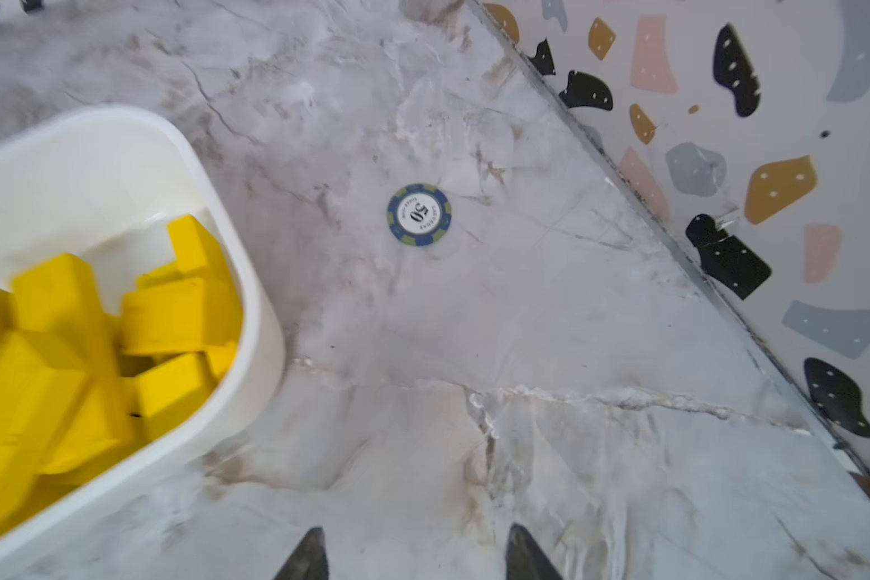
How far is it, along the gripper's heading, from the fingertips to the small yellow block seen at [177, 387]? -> 8.3 cm
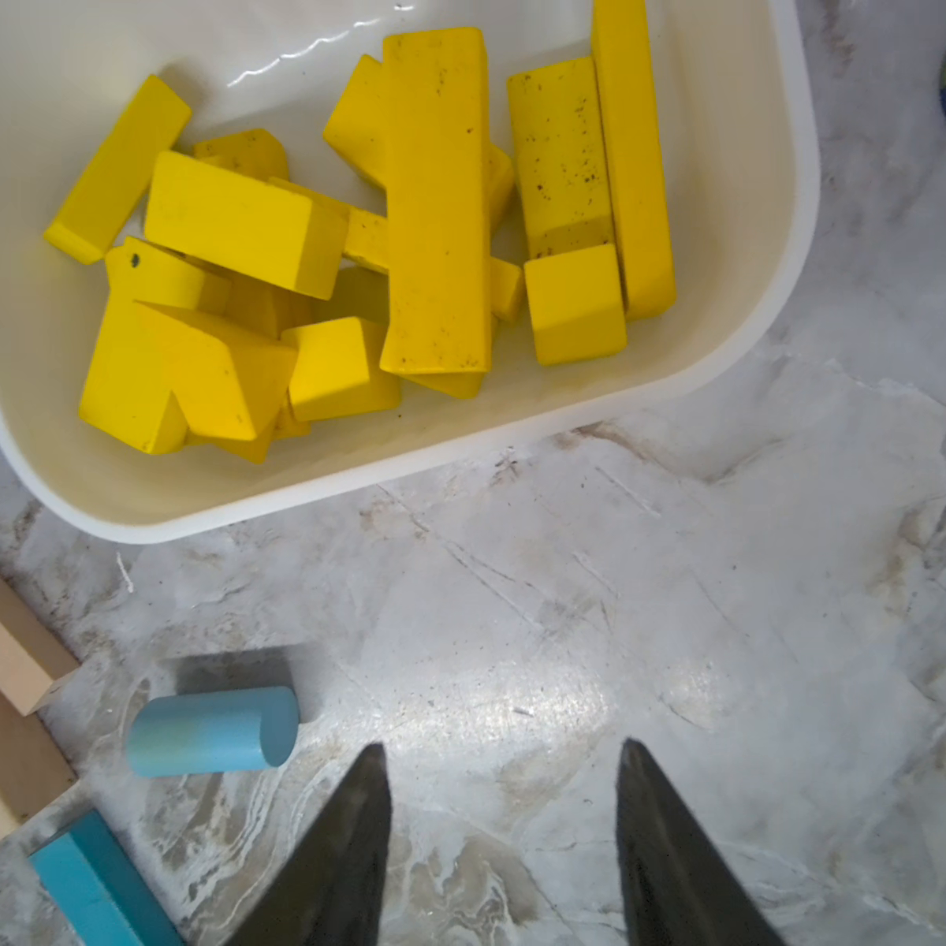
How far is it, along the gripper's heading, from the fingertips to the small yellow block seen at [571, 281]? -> 11.3 cm
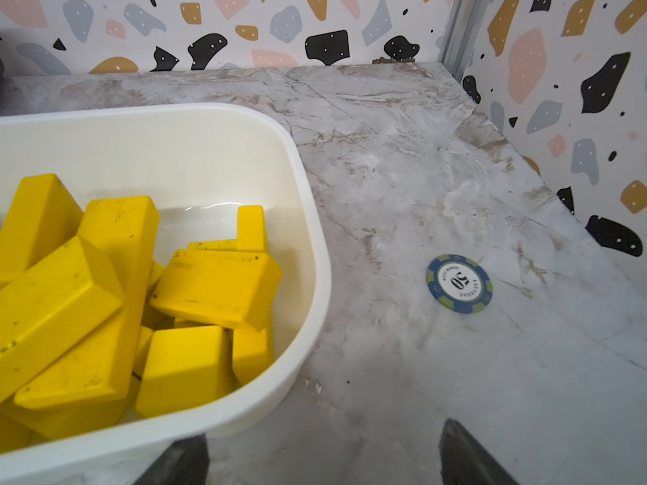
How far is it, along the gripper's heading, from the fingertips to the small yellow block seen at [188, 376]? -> 2.6 cm
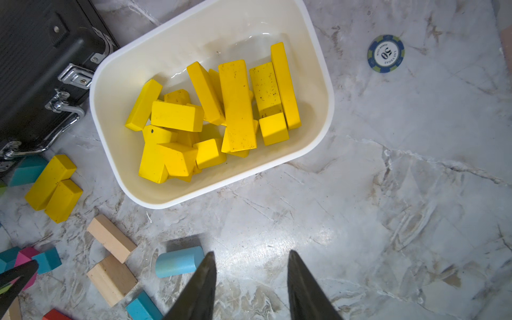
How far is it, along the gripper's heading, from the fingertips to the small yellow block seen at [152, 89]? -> 17.2 cm
